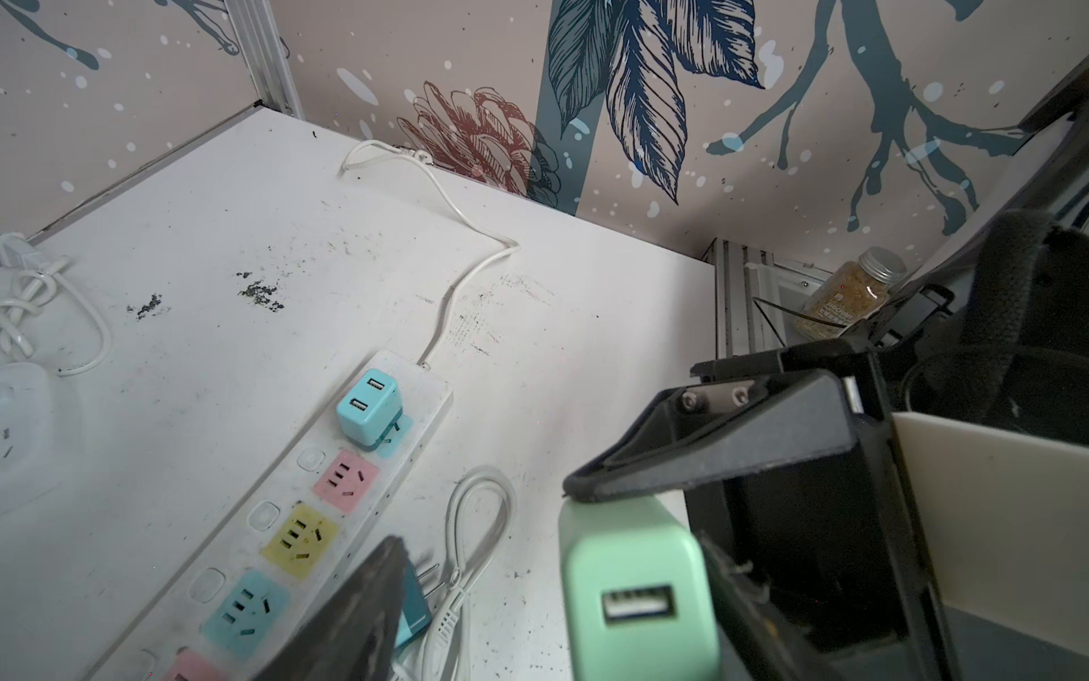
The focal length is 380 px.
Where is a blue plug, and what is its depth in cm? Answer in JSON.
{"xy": [368, 410], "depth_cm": 26.8}
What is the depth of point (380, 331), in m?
0.393
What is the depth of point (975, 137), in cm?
41.1
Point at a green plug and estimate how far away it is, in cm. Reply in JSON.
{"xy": [637, 594], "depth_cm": 6.7}
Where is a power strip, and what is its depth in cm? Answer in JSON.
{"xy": [270, 566], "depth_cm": 24.6}
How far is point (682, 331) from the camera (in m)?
0.466
